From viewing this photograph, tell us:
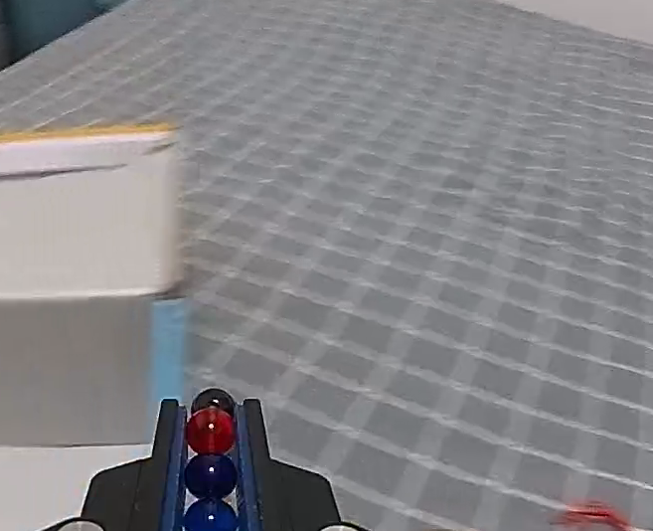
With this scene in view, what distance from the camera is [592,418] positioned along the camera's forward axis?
40.0 centimetres

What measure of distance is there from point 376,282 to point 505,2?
801 millimetres

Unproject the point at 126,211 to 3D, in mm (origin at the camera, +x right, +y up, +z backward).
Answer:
(-163, 45, -485)

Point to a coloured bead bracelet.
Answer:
(211, 523)

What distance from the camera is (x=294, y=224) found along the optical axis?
0.56 meters

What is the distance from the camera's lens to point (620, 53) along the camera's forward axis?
93.9cm

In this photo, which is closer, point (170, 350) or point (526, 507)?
point (170, 350)

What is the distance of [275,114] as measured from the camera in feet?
2.44

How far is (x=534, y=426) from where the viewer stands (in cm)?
39.1

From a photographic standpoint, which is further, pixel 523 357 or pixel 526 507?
pixel 523 357

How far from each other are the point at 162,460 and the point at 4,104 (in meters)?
0.80

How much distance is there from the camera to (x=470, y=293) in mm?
501

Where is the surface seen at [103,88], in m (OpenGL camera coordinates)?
(-0.304, 0.251, -0.791)

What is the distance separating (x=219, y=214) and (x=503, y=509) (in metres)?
0.36

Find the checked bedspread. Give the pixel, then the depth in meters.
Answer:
(499, 240), 0.570 meters

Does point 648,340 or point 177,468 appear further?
point 648,340

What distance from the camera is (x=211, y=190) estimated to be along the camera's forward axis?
598 mm

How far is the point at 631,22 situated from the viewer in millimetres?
966

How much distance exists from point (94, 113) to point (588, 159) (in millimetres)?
636
